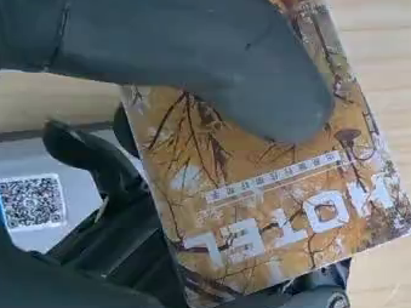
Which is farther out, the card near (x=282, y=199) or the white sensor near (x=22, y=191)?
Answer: The white sensor is the more distant one.
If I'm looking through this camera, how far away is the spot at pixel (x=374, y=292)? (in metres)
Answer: Close to 0.292 metres.
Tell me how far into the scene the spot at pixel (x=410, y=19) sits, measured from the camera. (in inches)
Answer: Somewhere near 9.0 inches.
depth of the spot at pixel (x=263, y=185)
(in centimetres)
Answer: Roughly 12.2 centimetres.
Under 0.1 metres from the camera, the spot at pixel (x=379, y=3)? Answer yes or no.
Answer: No
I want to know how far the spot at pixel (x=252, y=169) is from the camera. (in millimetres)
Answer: Close to 123 millimetres.
